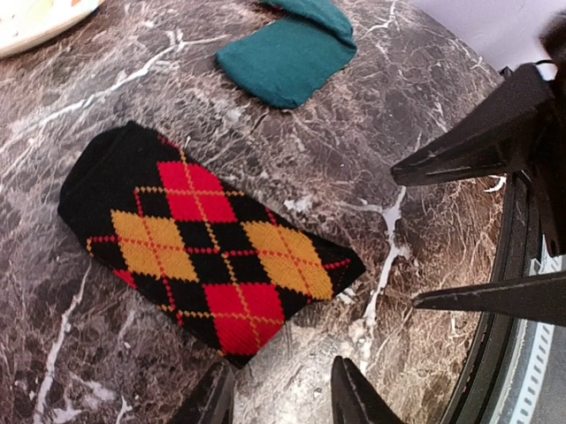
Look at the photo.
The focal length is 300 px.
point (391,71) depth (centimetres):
28
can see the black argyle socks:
1
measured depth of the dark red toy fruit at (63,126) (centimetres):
no dark red toy fruit in this image
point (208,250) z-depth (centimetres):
15
